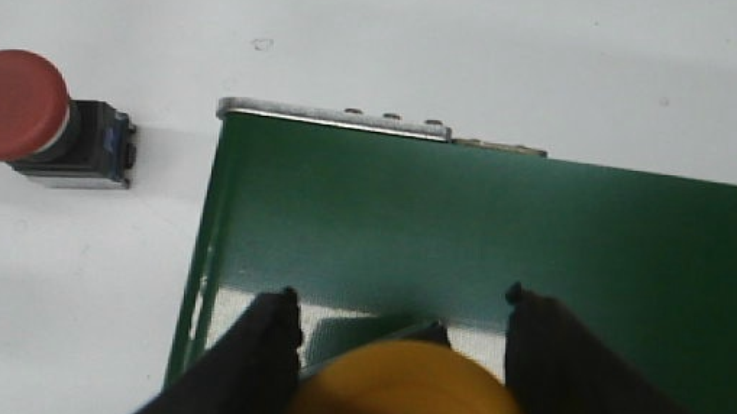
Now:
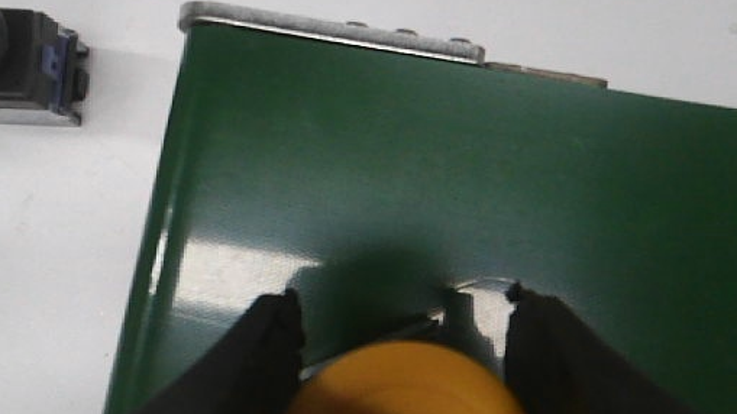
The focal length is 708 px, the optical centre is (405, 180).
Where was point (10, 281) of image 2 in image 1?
[70, 318]
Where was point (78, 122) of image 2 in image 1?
[127, 186]
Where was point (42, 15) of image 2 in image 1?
[105, 104]
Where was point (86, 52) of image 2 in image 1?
[134, 130]
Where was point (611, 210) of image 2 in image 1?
[552, 254]
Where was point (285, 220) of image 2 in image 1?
[300, 264]
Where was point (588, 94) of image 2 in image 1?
[534, 163]
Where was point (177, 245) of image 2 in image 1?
[214, 288]
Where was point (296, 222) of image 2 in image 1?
[308, 266]
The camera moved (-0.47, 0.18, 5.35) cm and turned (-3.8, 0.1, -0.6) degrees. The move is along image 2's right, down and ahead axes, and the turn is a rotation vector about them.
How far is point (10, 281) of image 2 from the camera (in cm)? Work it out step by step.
In image 1: (70, 318)
Lens distortion: small
With the camera's turn undone = (70, 318) rotated by (3.8, -0.1, 0.6) degrees = (71, 266)
Parallax in x = 71 − 10 = 61 px
Pixels from centre = 71 − 405 = -334 px
Depth = (focal length × move right − pixels from centre × move ahead) ÷ parallax = (708 × (-0.47) − (-334) × 5.35) ÷ 61 = (-332.76 − (-1786.9)) ÷ 61 = 1454.14 ÷ 61 = 23.8 cm
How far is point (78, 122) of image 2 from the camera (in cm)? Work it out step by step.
In image 1: (127, 186)
Lens distortion: small
With the camera's turn undone = (127, 186) rotated by (3.8, -0.1, 0.6) degrees = (125, 136)
Parallax in x = 125 − 78 = 47 px
Pixels from centre = 125 − 405 = -280 px
Depth = (focal length × move right − pixels from centre × move ahead) ÷ parallax = (708 × (-0.47) − (-280) × 5.35) ÷ 47 = (-332.76 − (-1498)) ÷ 47 = 1165.24 ÷ 47 = 24.8 cm
